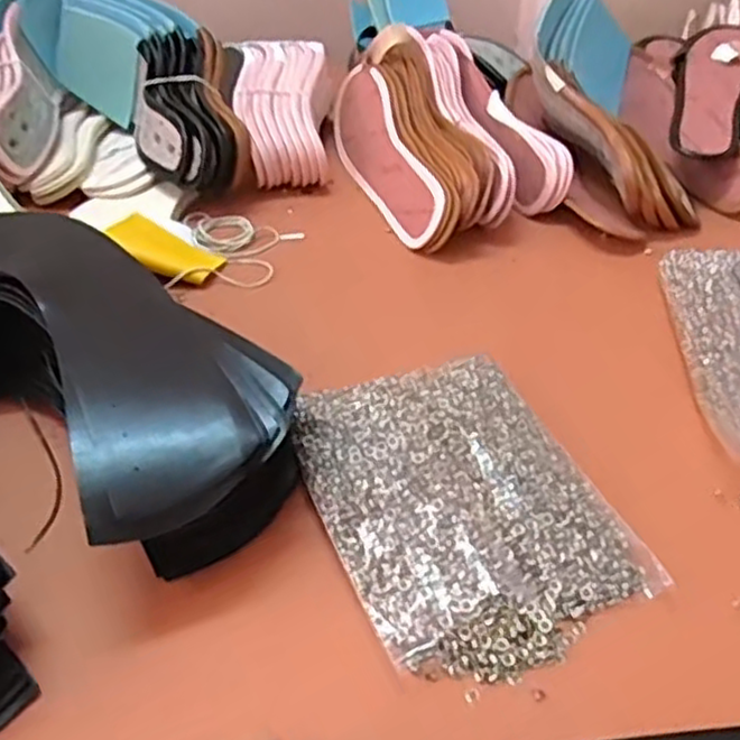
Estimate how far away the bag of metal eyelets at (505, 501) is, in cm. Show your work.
Edge pixels: (363, 383), (556, 661)
Actual span ≈ 16.9 cm
Apparent span = √((556 - 363)² + (661 - 383)²) = 338 px
Focal length ≈ 780 px
Depth = focal length · actual span / apparent span = 780 · 16.9 / 338 = 39.0 cm
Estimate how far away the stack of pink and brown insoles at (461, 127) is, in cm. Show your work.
Edge pixels: (382, 29), (552, 210)
Actual span ≈ 21.0 cm
Apparent span = √((552 - 382)² + (210 - 29)²) = 248 px
Depth = focal length · actual span / apparent span = 780 · 21.0 / 248 = 66.0 cm
